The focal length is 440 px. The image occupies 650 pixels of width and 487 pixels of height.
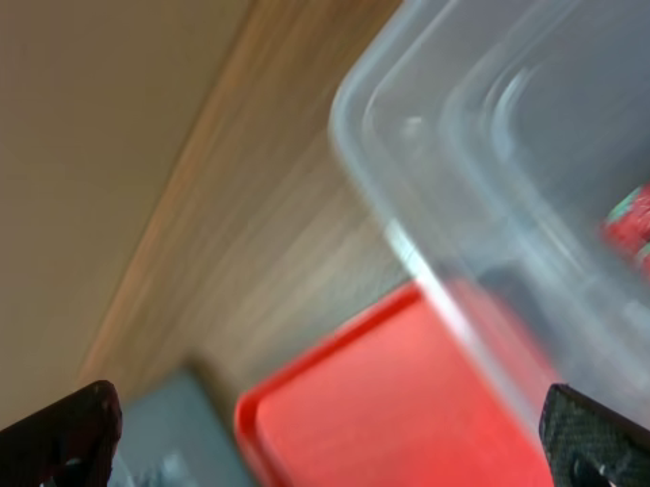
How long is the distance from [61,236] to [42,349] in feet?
0.749

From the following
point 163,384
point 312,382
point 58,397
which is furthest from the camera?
point 58,397

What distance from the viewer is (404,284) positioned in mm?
285

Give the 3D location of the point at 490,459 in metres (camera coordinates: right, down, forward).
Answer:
(0.105, 0.136, 0.274)

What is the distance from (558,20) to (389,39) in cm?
10.4

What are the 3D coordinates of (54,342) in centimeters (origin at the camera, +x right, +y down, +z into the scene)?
(-33.1, 12.2, 53.8)

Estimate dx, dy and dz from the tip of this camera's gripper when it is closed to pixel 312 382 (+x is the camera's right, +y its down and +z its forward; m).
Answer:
(-0.011, 0.079, 0.265)

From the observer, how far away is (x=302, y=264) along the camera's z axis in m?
0.337

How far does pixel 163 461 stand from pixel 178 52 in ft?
1.192

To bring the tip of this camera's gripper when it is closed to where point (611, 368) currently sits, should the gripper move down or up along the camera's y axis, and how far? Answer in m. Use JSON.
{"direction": "down", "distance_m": 0.029}

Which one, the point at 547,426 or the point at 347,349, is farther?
the point at 347,349

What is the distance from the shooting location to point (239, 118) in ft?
1.123

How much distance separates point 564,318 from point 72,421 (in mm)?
225

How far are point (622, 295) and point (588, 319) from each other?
2.0cm

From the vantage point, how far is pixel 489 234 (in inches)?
9.47

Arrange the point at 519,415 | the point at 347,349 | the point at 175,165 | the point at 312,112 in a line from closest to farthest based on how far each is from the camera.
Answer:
the point at 519,415 → the point at 312,112 → the point at 347,349 → the point at 175,165

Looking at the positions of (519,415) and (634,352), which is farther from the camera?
(519,415)

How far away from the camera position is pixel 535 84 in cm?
20.9

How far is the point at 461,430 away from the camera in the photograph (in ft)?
0.928

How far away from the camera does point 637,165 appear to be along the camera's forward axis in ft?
0.632

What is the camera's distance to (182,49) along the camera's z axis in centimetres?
29.5

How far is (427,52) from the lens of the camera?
0.200 m

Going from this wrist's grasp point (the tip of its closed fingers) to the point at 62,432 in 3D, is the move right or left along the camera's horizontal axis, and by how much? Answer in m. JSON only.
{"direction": "left", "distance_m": 0.046}

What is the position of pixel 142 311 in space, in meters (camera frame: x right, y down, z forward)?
(-0.212, 0.080, 0.512)

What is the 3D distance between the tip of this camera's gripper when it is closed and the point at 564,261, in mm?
176

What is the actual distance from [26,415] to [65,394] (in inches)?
2.17
